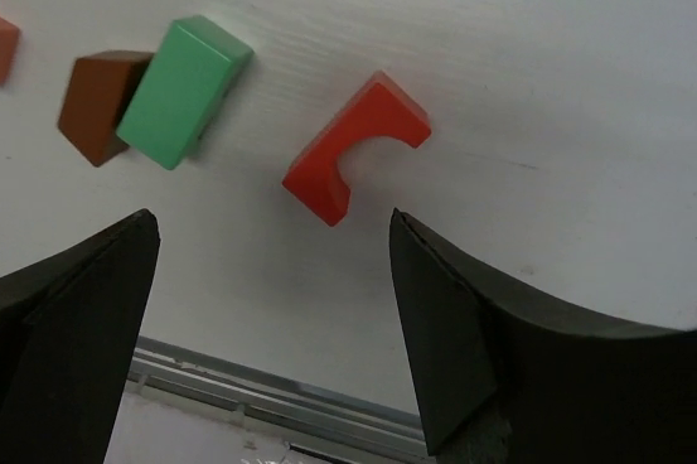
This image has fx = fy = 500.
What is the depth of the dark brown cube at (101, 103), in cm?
21.3
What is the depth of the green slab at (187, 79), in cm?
21.6
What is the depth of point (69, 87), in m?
0.210
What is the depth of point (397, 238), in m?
0.141
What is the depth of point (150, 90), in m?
0.203
